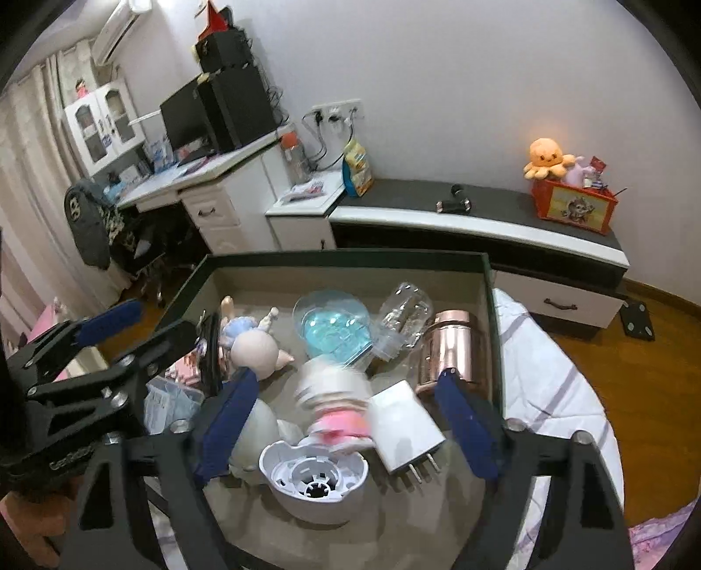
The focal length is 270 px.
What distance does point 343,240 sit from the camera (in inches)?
41.96

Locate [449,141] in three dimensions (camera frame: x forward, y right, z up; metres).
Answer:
(0.903, 0.423, 0.648)

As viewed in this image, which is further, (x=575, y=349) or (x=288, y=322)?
(x=575, y=349)

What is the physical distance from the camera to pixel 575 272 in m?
0.691

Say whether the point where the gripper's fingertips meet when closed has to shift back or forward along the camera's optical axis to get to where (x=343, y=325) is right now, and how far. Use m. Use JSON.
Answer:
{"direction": "forward", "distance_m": 0.089}

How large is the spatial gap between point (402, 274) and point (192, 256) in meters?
1.954

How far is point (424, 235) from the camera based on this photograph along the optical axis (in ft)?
2.896

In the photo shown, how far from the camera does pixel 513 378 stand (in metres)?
0.168

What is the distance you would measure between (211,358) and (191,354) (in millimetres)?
45

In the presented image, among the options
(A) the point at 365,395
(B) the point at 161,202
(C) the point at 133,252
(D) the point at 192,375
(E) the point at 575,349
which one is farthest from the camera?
(C) the point at 133,252

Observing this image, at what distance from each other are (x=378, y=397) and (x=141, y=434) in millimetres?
134

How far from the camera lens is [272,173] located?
42.44 inches

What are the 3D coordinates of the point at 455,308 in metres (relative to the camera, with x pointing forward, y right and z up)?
(0.216, 0.094, -0.006)

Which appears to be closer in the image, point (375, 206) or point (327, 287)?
point (327, 287)

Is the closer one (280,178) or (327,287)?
(327,287)

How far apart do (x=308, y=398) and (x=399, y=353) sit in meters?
0.093

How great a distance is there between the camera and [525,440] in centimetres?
6.1

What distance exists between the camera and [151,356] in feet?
0.324

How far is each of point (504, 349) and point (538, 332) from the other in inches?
1.59

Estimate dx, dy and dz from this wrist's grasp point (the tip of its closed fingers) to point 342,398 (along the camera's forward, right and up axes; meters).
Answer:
(0.006, -0.002, -0.014)

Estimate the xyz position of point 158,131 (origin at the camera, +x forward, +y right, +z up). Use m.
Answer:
(1.391, -1.434, 1.300)

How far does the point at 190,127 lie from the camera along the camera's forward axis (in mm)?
1089

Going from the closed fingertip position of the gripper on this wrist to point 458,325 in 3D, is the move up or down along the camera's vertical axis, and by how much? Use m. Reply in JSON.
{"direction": "up", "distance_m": 0.021}

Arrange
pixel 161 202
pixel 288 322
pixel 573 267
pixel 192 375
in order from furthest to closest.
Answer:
pixel 161 202
pixel 573 267
pixel 288 322
pixel 192 375

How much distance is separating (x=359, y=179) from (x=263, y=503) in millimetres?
1118

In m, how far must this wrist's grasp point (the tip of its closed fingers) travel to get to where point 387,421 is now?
0.048

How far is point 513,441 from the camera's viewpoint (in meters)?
0.062
